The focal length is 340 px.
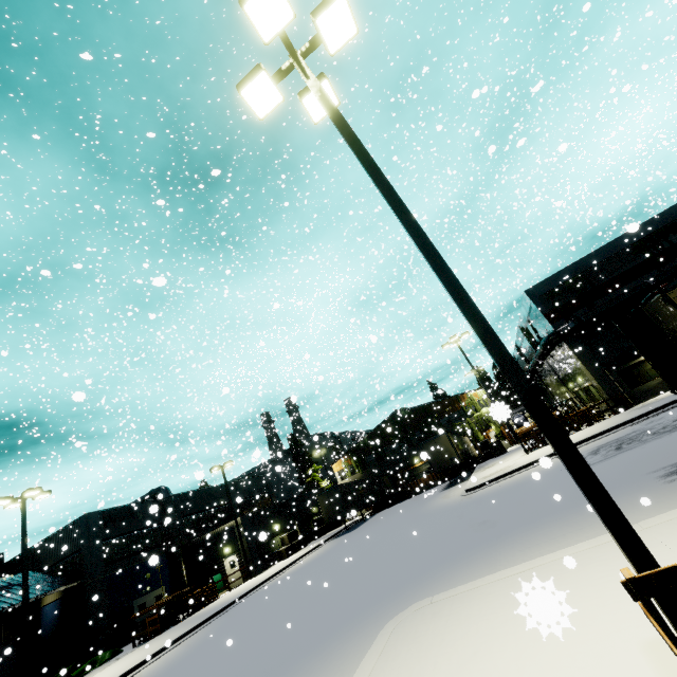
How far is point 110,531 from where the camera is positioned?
29.0m

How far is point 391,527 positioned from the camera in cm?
2256

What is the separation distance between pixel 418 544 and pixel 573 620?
11.0m

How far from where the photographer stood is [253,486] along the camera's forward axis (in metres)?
46.3

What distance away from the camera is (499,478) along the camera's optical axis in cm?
2052

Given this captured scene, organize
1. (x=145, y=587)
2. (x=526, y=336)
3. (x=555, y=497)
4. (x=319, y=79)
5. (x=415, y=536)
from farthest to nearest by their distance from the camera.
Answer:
(x=526, y=336), (x=145, y=587), (x=415, y=536), (x=555, y=497), (x=319, y=79)

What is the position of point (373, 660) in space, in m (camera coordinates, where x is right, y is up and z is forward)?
(0.62, -5.61, 5.89)

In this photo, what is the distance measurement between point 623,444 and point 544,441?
11866mm

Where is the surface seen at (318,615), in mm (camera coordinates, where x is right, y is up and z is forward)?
(-642, -9078, 11109)

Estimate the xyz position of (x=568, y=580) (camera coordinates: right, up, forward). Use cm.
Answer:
(378, -397, 557)

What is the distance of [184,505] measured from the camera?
3616 centimetres

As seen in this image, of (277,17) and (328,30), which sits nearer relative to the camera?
(277,17)

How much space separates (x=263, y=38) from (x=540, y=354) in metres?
31.6

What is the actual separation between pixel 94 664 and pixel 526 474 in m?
29.6

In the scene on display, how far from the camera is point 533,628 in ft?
15.6

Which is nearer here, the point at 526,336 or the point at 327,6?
the point at 327,6

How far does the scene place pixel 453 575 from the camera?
897cm

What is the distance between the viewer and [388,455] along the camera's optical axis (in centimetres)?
4716

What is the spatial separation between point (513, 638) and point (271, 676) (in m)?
6.55

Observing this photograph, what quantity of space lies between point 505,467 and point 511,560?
17129mm

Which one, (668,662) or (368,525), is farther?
(368,525)

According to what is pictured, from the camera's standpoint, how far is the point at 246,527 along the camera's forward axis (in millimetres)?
30984

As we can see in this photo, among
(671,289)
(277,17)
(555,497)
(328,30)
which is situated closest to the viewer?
(277,17)
